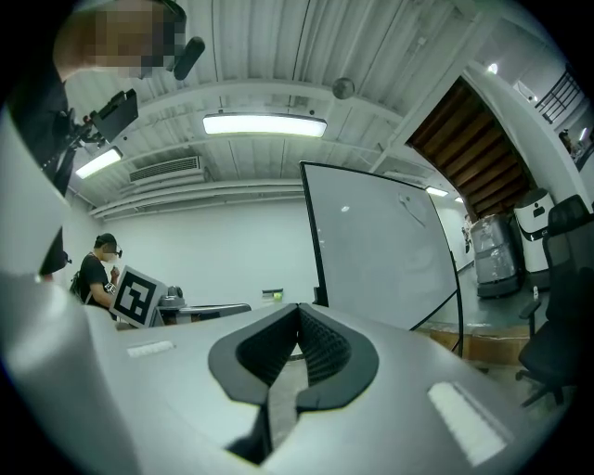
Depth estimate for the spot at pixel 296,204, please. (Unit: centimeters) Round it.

I'd say 251 centimeters.

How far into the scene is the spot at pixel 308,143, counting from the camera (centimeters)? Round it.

It's 176 centimeters away.

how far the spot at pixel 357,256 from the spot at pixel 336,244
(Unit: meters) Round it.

My estimate is 0.11 meters.

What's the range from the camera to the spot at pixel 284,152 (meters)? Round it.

Roughly 1.87 meters.

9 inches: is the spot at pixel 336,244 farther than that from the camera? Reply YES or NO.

YES

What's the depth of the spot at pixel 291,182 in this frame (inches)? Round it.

It's roughly 79 inches from the lens.

